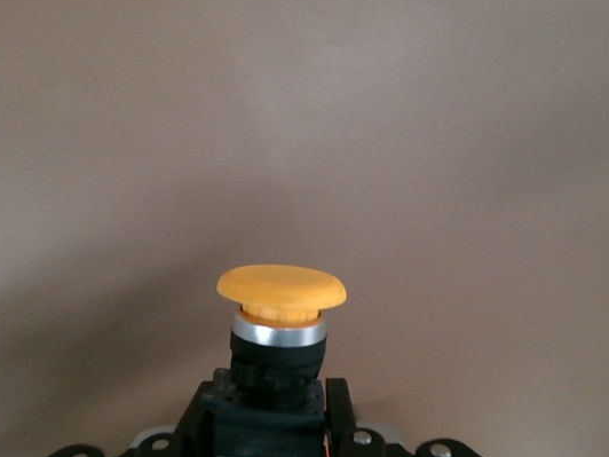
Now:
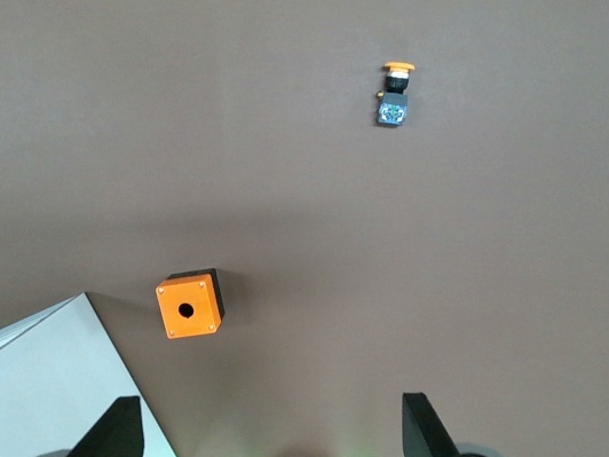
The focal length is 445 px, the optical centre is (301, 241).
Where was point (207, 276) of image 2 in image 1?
hidden
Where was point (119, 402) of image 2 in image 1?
on the gripper
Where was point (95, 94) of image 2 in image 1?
[97, 252]
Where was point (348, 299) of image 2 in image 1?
[527, 379]
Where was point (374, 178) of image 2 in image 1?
[517, 216]
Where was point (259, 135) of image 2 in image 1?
[346, 220]
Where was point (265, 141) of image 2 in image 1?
[356, 225]
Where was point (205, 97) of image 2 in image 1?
[255, 198]
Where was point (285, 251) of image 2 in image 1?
[429, 353]
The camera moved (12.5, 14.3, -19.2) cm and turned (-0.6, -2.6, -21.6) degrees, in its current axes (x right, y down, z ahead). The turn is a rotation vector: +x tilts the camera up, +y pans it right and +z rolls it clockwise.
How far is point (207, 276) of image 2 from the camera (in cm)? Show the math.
Same point in image 1: hidden, so can't triangulate
Depth ≈ 62.7 cm
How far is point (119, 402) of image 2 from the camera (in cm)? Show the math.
Same point in image 1: it moves with the camera, so can't triangulate
Depth ≈ 14.4 cm
